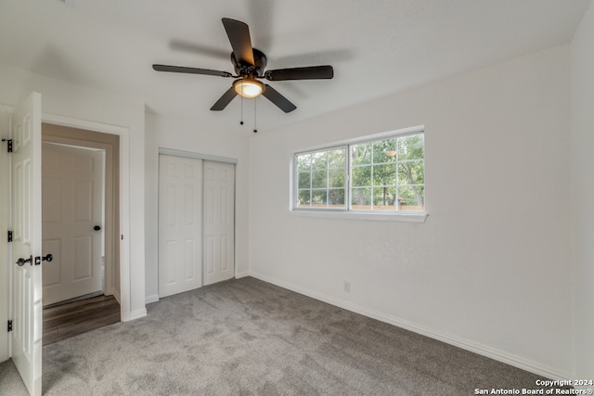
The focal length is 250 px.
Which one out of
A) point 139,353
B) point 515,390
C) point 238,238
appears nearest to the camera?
point 515,390

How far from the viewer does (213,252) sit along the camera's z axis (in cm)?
390

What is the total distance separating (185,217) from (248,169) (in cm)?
131

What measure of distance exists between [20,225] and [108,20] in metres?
1.61

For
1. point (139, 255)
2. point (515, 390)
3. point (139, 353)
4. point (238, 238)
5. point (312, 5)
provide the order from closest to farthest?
point (312, 5) → point (515, 390) → point (139, 353) → point (139, 255) → point (238, 238)

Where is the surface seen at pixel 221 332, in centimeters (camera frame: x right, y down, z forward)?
(-74, 132, 245)

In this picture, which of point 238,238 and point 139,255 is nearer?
point 139,255

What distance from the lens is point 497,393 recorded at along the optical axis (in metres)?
1.72

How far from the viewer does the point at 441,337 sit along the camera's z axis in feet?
7.62

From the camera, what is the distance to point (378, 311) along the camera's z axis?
9.05 feet

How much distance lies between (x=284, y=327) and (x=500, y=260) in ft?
6.67

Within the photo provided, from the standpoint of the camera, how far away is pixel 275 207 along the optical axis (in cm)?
390

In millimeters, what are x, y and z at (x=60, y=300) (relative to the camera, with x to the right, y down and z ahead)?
(-2986, 1291, 3172)

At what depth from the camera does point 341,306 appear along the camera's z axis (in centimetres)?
305

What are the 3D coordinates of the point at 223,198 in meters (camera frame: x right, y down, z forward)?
(-1.18, 0.01, 4.02)

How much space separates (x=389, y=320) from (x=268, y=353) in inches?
52.5

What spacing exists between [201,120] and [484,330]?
387 cm

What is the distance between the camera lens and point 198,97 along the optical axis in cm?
270

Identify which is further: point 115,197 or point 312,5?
point 115,197

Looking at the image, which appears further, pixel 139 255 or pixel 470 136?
pixel 139 255

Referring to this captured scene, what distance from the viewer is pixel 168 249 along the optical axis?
3416 mm

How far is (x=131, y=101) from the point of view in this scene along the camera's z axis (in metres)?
2.74

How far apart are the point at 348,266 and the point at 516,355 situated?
157 cm
